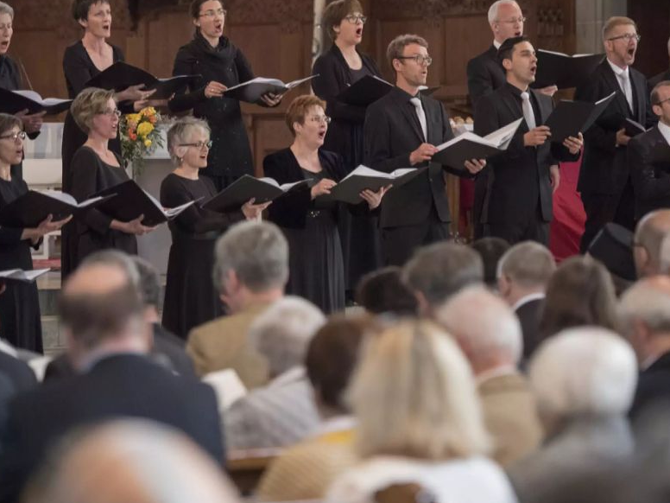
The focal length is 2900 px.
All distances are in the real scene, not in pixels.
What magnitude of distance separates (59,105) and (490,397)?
27.9 ft

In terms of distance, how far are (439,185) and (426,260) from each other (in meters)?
6.70

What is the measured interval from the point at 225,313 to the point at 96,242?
106cm

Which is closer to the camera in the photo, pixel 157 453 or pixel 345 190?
pixel 157 453

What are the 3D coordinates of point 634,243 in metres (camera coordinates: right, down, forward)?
(1.21, -0.03, 11.70)

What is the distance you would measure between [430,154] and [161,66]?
35.8ft

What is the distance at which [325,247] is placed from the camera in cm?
1584

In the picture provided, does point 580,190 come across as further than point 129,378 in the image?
Yes

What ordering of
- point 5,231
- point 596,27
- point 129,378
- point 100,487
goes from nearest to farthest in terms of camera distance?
1. point 100,487
2. point 129,378
3. point 5,231
4. point 596,27

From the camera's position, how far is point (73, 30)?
26.5 metres

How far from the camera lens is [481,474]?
5129mm

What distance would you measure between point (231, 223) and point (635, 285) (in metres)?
7.12

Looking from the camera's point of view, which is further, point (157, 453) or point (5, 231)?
point (5, 231)

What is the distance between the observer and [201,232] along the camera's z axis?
15204mm

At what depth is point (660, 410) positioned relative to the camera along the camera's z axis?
12.6 feet

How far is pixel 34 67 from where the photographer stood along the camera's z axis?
26689 millimetres

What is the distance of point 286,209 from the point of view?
51.1ft

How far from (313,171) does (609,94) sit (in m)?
2.60

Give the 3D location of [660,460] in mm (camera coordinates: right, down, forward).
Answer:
(322, 207, 2881)

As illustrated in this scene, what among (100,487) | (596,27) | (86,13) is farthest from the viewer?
(596,27)

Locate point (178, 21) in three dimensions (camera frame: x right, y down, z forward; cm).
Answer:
(-141, -207, 2617)

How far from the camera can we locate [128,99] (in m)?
16.0

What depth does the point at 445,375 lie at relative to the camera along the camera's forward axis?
493cm
